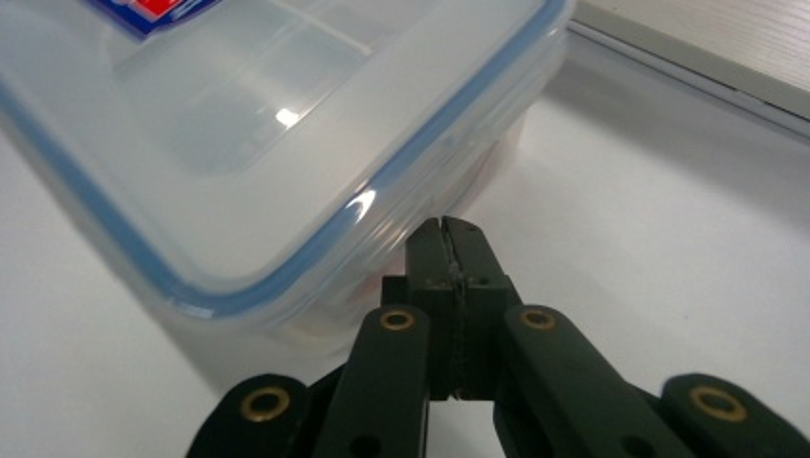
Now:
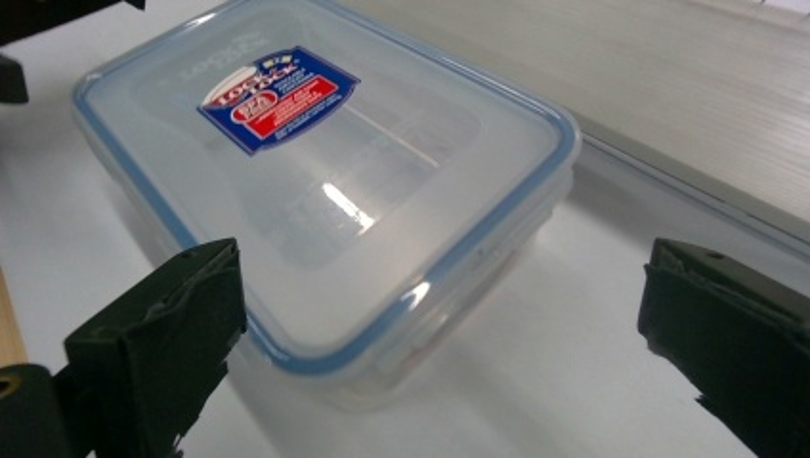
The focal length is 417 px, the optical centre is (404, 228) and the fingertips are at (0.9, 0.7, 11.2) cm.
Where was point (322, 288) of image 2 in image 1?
[240, 203]
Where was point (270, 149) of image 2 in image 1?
[164, 33]
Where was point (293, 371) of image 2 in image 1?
[203, 312]
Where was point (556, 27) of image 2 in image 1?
out of view
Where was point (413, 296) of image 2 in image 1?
[359, 203]
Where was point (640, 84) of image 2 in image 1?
out of view
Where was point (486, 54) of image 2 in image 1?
out of view
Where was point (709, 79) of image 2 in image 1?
out of view
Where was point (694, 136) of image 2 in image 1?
[703, 13]
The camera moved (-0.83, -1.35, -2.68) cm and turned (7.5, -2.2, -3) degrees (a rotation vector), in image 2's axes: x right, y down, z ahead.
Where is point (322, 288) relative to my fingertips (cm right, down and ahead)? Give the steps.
Match in image 1: (240, 203)
Lens distortion: small
With the camera's turn undone = (240, 203) rotated by (-7.5, 2.2, 3) degrees = (258, 250)
Parallax in x = 258 - 322 = -64 px
Pixels from centre = 258 - 404 = -146 px
Depth = (focal length · move right - pixels from centre · move ahead) / parallax = (417 · (-0.83) - (-146) · (-2.68)) / (-64) = (-346.11 - 391.28) / (-64) = -737.39 / (-64) = 11.5 cm
Right of the camera = (x - centre x) · depth / focal length = (322 - 404) · 11.5 / 417 = -2.3 cm
Down from the camera = (y - centre y) · depth / focal length = (288 - 228) · 11.5 / 417 = 1.7 cm
Offset = (right, down, depth) - fingertips = (-2.3, 1.7, 11.5) - (0.9, 0.7, 11.2) = (-3.2, 1.0, 0.3) cm
Is that point where the fingertips would close? maybe
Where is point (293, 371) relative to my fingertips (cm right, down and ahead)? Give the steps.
Match in image 1: (203, 312)
Lens distortion: small
With the camera's turn undone = (203, 312) rotated by (-7.5, 2.2, 3) degrees = (210, 358)
Parallax in x = 210 - 293 = -83 px
Pixels from centre = 210 - 404 = -194 px
Depth = (focal length · move right - pixels from centre · move ahead) / parallax = (417 · (-0.83) - (-194) · (-2.68)) / (-83) = (-346.11 - 519.92) / (-83) = -866.03 / (-83) = 10.4 cm
Right of the camera = (x - centre x) · depth / focal length = (293 - 404) · 10.4 / 417 = -2.8 cm
Down from the camera = (y - centre y) · depth / focal length = (371 - 228) · 10.4 / 417 = 3.6 cm
Offset = (right, down, depth) - fingertips = (-2.8, 3.6, 10.4) - (0.9, 0.7, 11.2) = (-3.7, 2.9, -0.8) cm
Is that point where the fingertips would close? no
